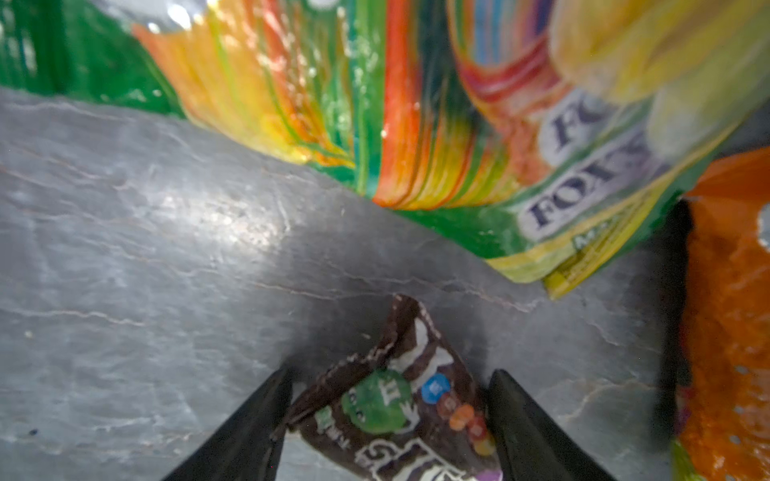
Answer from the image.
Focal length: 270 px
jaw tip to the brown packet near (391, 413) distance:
1.5 centimeters
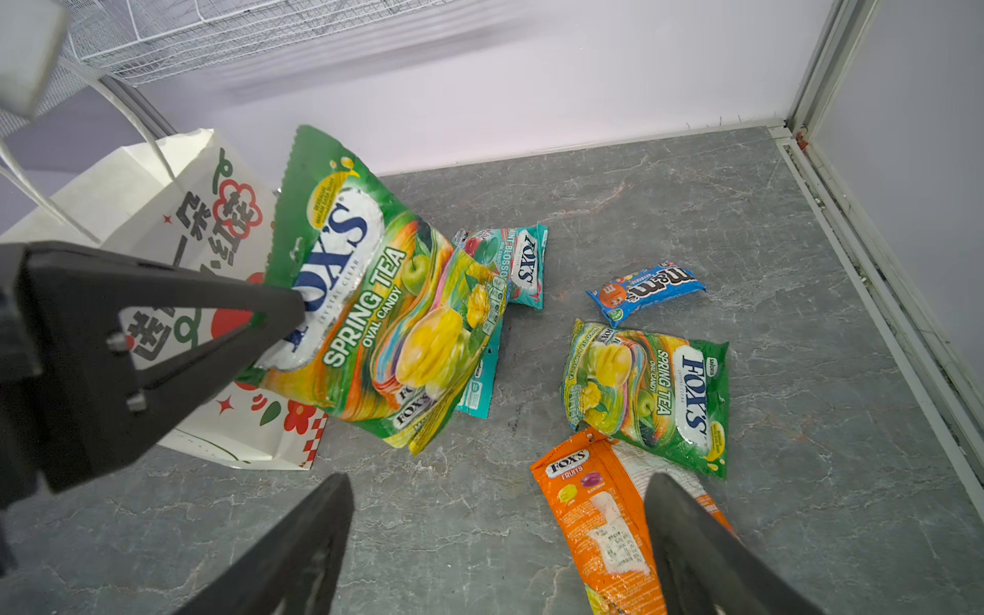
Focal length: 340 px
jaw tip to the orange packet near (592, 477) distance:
24.0 centimeters
